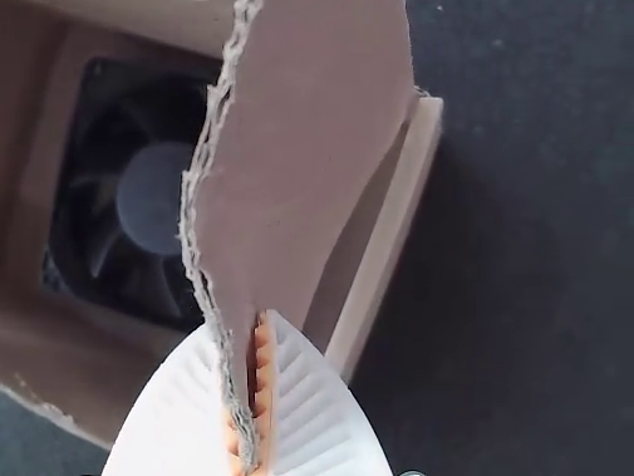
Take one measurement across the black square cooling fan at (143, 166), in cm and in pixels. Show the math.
Real size ≈ 9.2 cm
Opposite edges: (119, 310), (160, 71)
Apparent size = sqrt((160 - 119)^2 + (310 - 71)^2) = 242 px
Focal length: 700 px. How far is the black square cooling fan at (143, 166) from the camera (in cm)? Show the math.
Depth = focal length * real size / apparent size = 700 * 9.2 / 242 = 26.6 cm
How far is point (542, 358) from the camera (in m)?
0.24
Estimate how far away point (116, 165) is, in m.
0.26
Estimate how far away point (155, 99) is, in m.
0.25
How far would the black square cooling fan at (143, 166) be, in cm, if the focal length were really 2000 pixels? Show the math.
Depth = focal length * real size / apparent size = 2000 * 9.2 / 242 = 76.0 cm
